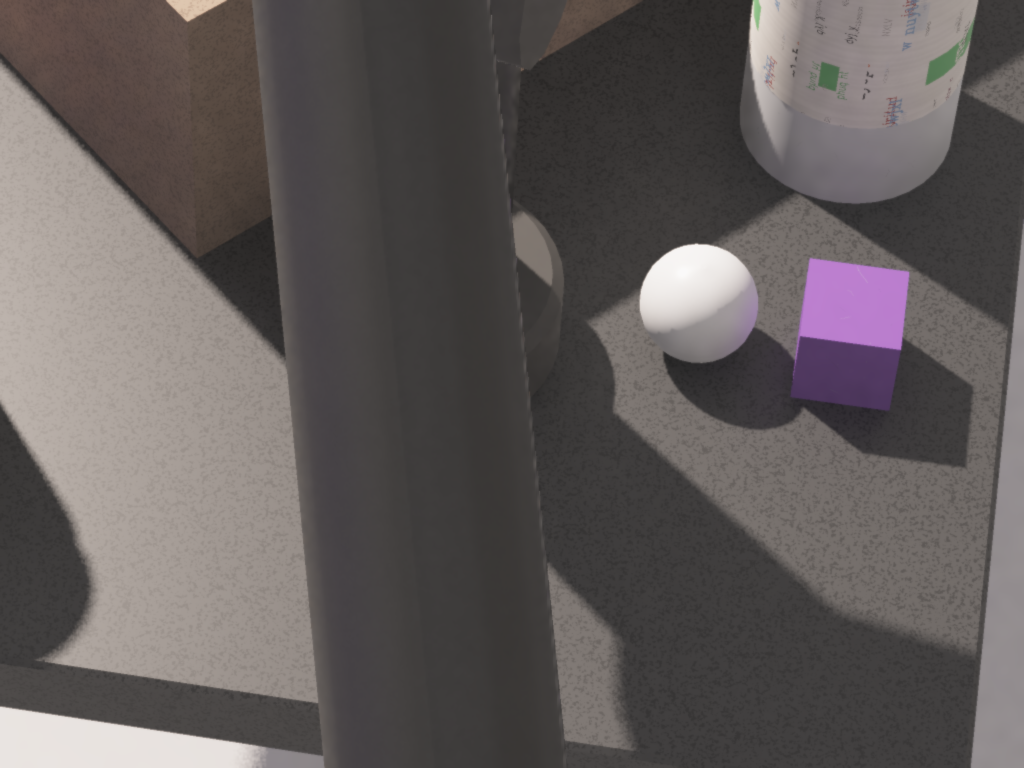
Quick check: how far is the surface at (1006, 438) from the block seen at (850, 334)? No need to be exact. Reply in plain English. ~0.9 m
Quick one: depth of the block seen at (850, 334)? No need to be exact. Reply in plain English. About 1.3 m from the camera.
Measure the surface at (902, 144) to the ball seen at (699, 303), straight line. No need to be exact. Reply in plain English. I'd say 0.1 m.
